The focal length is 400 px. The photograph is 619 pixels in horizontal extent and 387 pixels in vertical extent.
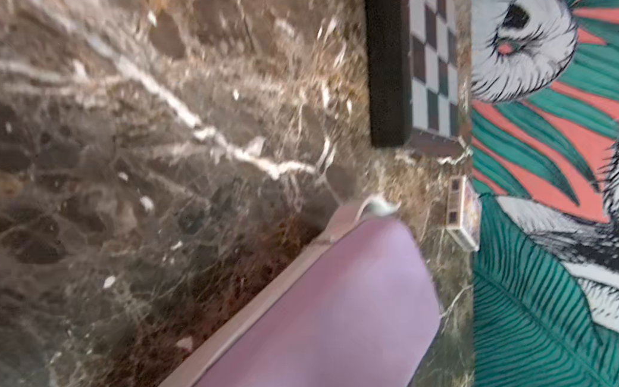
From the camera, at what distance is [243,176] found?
0.19 meters

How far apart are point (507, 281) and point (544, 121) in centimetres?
23.4

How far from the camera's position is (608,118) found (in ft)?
1.85

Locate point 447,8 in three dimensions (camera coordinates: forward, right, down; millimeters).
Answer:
(388, 130, -162)

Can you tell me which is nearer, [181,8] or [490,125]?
[181,8]

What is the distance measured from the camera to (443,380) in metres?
0.43

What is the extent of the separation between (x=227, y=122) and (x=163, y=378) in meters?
0.10

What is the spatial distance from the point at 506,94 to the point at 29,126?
669 mm

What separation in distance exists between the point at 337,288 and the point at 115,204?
0.09m

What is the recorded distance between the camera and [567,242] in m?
0.57

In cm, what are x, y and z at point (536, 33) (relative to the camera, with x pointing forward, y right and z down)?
(63.0, 35.0, -22.9)

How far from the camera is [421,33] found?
325mm

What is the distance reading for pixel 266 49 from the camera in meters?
0.21

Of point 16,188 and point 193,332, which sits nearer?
point 16,188

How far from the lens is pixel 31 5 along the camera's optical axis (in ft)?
0.41

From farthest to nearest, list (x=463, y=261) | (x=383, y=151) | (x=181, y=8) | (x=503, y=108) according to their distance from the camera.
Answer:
(x=503, y=108)
(x=463, y=261)
(x=383, y=151)
(x=181, y=8)

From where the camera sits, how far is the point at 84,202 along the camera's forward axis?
131 mm

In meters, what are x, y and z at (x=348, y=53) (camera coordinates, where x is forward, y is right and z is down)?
(0.285, 0.027, -0.090)

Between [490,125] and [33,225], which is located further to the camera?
[490,125]

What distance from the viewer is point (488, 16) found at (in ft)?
2.21

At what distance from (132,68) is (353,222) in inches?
4.80

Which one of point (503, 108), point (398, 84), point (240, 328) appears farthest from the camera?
point (503, 108)

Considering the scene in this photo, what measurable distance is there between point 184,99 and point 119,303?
0.08 meters
